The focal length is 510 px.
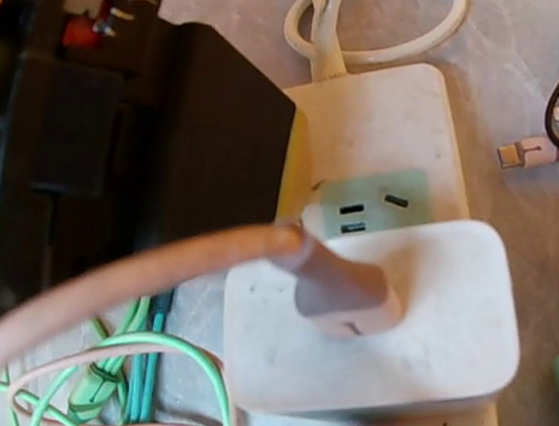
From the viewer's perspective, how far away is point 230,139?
0.11 metres

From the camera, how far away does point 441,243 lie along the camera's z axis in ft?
0.28

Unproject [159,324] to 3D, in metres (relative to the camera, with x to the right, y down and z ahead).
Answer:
(-0.049, 0.044, 0.198)

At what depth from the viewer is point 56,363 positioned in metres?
0.20

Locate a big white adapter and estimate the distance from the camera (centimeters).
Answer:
(371, 374), 8.2 centimeters

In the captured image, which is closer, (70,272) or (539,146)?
(70,272)

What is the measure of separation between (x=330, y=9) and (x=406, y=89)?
0.07 m

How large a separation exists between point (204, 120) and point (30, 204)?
0.160ft

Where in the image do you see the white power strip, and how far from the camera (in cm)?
(377,115), 16.7 cm

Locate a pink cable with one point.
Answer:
(341, 296)

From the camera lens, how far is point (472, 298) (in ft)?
0.27

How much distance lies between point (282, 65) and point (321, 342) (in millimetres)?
171

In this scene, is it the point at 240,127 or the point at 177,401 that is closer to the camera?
the point at 240,127

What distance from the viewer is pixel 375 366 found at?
0.270 feet

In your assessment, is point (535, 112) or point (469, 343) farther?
point (535, 112)

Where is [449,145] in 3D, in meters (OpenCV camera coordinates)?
(0.053, -0.022, 0.154)

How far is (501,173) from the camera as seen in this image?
176mm

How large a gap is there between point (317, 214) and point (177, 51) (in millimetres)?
74

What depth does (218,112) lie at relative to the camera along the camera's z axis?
110 mm

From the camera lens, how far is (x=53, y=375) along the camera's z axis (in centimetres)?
21.1
